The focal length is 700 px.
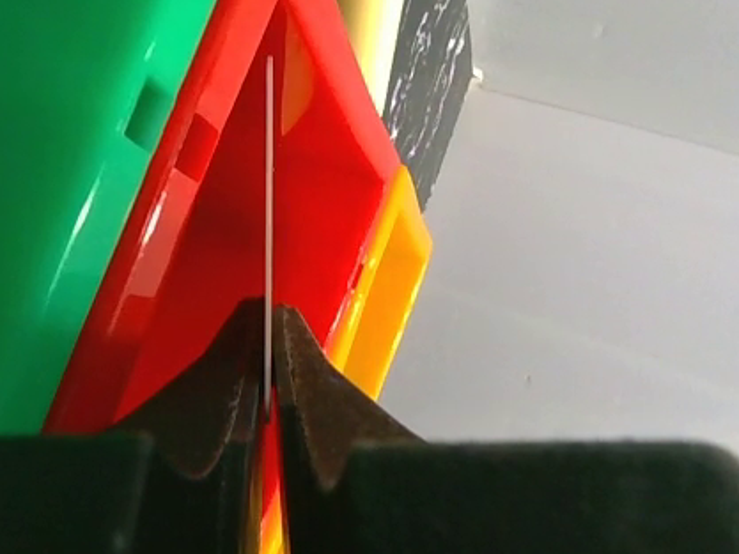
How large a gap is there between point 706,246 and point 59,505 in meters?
0.810

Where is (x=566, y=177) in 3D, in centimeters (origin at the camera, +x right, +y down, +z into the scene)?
(21.4, -11.0, 79.1)

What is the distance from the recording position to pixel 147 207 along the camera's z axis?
7.4 centimetres

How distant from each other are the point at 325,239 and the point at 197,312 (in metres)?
0.040

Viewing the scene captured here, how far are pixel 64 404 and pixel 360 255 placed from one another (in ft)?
0.392

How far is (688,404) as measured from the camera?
2.394 ft

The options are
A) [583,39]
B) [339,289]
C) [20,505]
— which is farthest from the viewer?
[583,39]

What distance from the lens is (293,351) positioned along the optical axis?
0.108 metres

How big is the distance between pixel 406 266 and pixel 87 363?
0.758 feet

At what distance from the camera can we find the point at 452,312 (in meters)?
0.773

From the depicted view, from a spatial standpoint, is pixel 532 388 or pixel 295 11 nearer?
pixel 295 11

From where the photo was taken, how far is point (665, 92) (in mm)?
705

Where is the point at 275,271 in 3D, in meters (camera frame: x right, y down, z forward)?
(-0.026, -0.002, 0.186)

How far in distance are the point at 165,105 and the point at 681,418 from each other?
2.452ft

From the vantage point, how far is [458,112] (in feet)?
2.497

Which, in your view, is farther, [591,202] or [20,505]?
[591,202]

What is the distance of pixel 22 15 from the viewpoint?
0.217 feet

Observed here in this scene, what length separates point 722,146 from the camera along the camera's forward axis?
767mm

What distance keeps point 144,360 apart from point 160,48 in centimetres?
13.4

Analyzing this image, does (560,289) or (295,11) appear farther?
(560,289)

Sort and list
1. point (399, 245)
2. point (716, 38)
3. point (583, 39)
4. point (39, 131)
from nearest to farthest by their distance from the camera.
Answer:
point (39, 131) < point (399, 245) < point (716, 38) < point (583, 39)

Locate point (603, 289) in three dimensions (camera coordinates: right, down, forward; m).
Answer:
(0.241, 0.012, 0.762)

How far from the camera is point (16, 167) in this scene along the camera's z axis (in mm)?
65
